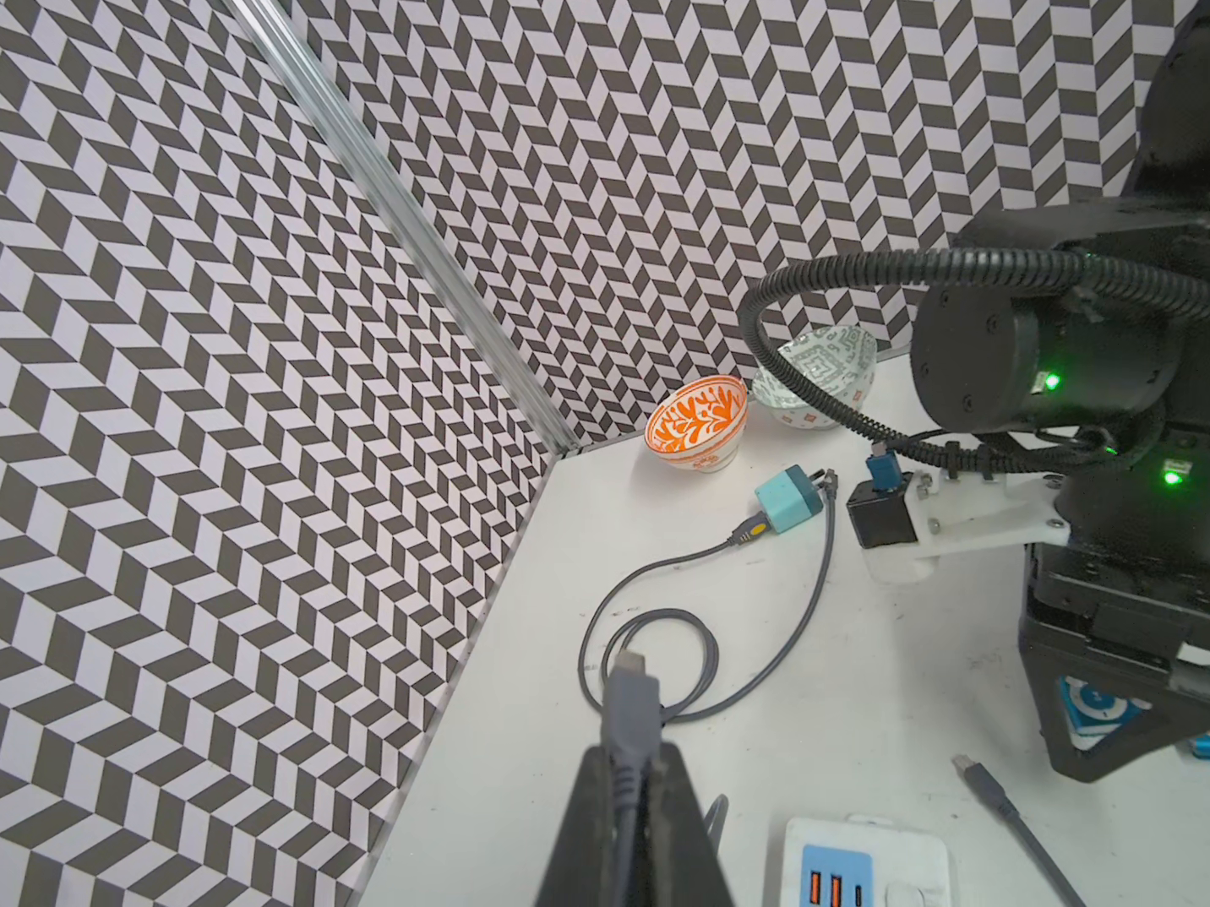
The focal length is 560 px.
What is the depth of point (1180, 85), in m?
0.182
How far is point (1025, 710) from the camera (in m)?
0.312
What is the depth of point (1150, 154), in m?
0.198
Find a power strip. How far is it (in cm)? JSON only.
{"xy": [861, 862], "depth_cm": 29.1}
